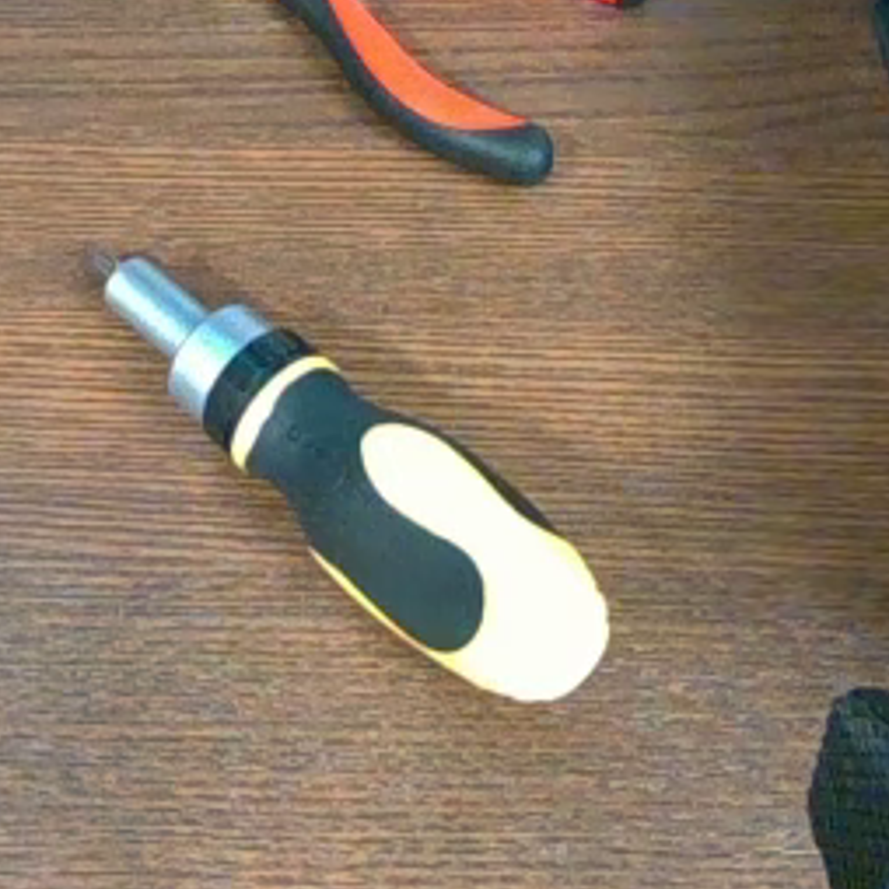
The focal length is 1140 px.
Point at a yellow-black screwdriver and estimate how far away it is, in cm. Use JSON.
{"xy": [376, 495], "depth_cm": 17.8}
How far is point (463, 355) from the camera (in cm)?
22.4
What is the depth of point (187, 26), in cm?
27.2
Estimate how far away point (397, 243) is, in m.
0.238
